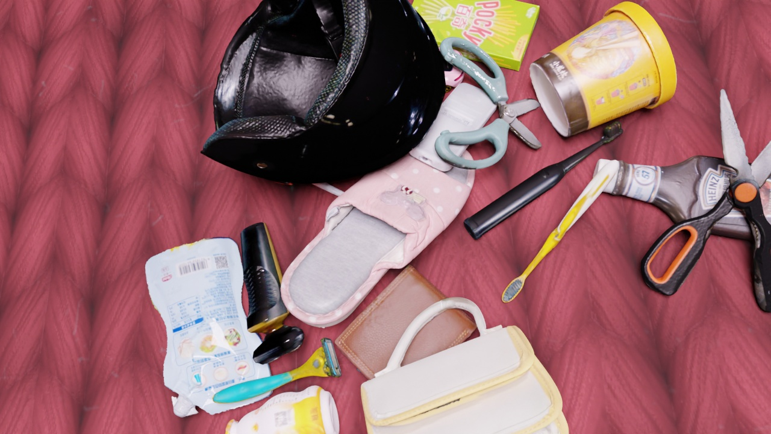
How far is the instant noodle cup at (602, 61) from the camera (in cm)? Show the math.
Opposite edges: (540, 104), (667, 40)
Real size across the view ~ 15.6 cm
Size in the image = sqrt((667 - 540)**2 + (104 - 40)**2) = 142 px
Focal length ~ 550 px
Distance from the camera = focal length * real size / size in the image = 550 * 15.6 / 142 = 60.4 cm
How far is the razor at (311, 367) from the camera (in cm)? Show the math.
Opposite edges: (212, 397), (339, 366)
Real size across the view ~ 13.6 cm
Size in the image = sqrt((339 - 212)**2 + (397 - 366)**2) = 131 px
Distance from the camera = focal length * real size / size in the image = 550 * 13.6 / 131 = 57.1 cm
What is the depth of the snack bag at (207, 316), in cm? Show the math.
Opposite edges: (183, 245), (225, 411)
Real size across the view ~ 19.0 cm
Size in the image = sqrt((225 - 183)**2 + (411 - 245)**2) = 171 px
Distance from the camera = focal length * real size / size in the image = 550 * 19.0 / 171 = 61.1 cm
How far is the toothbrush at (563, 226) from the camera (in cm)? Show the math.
Opposite edges: (617, 161), (501, 299)
Real size across the view ~ 19.1 cm
Size in the image = sqrt((617 - 501)**2 + (299 - 161)**2) = 180 px
Distance from the camera = focal length * real size / size in the image = 550 * 19.1 / 180 = 58.4 cm
